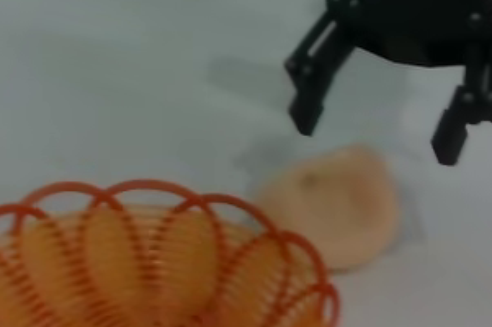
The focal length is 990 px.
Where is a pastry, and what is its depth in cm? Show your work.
Location: (335, 203)
Edges: (299, 161), (387, 249)
Span in pixels = √((387 − 299)² + (249 − 161)²) = 124 px
Physical span ≈ 5.4 cm
Distance = focal length × physical span / span in pixels = 990 × 5.4 / 124 = 43.1 cm
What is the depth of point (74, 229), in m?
0.400
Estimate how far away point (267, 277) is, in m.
0.404
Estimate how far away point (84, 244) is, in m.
0.399
